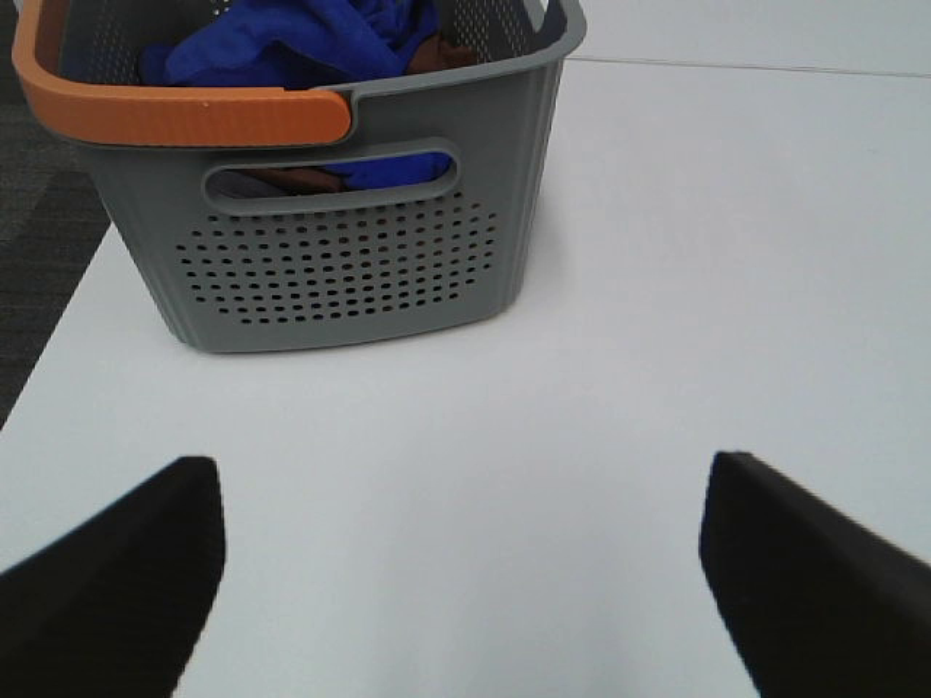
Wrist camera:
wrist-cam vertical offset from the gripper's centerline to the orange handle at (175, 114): up by 4.5 cm
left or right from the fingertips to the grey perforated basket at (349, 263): left
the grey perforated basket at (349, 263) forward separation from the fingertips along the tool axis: 27.7 cm
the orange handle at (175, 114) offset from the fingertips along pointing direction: 20.9 cm
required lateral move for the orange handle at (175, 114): left
